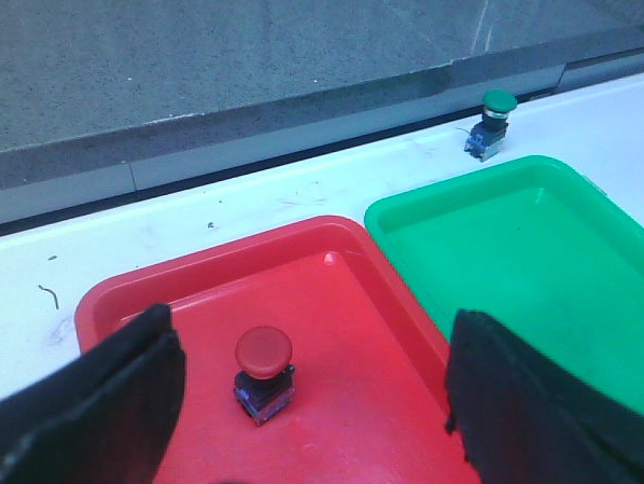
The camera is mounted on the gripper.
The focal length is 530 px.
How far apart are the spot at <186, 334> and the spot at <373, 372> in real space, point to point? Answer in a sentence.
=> The vector from the spot at <186, 334> to the spot at <373, 372> has a length of 15.7 cm.
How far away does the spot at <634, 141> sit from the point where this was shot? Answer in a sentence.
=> The camera is separated from the spot at <634, 141> by 68.2 cm.
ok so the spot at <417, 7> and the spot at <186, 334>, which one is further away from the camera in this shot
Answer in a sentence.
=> For the spot at <417, 7> versus the spot at <186, 334>, the deeper object is the spot at <417, 7>.
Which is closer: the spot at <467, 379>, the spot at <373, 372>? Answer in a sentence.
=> Of the spot at <373, 372> and the spot at <467, 379>, the one nearer the lens is the spot at <467, 379>.
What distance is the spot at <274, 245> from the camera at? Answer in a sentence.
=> The depth of the spot at <274, 245> is 48.8 cm.
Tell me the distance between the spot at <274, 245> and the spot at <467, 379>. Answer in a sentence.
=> The Euclidean distance from the spot at <274, 245> to the spot at <467, 379> measures 39.1 cm.
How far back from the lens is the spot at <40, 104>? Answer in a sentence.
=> The distance between the lens and the spot at <40, 104> is 49.5 cm.
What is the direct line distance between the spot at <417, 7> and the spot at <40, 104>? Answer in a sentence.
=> distance from the spot at <417, 7> to the spot at <40, 104> is roughly 47.6 cm
